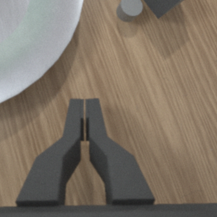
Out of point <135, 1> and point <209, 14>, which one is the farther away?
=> That would be point <209, 14>.
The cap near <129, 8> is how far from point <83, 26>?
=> My estimate is 4.0 centimeters.
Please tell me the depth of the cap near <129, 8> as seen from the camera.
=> Its depth is about 13.1 centimeters.
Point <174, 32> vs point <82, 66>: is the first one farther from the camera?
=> yes
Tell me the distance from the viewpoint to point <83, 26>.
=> Estimated at 13.3 centimeters.
